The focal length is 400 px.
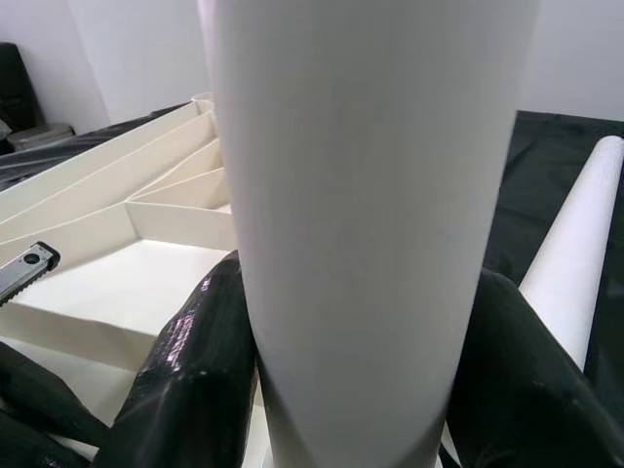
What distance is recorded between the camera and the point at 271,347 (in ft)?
0.201

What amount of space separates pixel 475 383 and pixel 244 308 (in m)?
0.038

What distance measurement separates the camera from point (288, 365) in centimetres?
6.0

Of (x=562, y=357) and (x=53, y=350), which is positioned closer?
(x=562, y=357)

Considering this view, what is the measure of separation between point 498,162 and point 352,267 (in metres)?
0.026

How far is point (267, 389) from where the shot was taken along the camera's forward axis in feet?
0.225

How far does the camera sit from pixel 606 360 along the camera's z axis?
22.5 centimetres

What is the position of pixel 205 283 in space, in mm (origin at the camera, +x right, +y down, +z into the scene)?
(-19, 10, 71)

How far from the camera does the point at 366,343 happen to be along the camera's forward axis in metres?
0.055

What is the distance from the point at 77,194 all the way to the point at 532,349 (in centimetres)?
35.8

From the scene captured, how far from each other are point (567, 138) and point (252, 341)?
22.82 inches

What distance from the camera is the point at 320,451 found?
66 mm

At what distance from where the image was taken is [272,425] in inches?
2.87

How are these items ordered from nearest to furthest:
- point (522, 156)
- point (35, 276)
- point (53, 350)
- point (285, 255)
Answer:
point (285, 255)
point (35, 276)
point (53, 350)
point (522, 156)

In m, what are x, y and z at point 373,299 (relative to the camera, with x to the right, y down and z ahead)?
(0.008, 0.010, 0.052)

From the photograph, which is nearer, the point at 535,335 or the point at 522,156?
the point at 535,335

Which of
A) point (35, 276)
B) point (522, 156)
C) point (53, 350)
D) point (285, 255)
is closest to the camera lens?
point (285, 255)

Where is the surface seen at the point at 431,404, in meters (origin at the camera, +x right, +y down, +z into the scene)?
(0.019, 0.028, 0.062)

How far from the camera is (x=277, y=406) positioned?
0.220 feet

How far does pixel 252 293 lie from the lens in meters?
0.061

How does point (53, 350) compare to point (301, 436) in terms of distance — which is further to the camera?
point (53, 350)
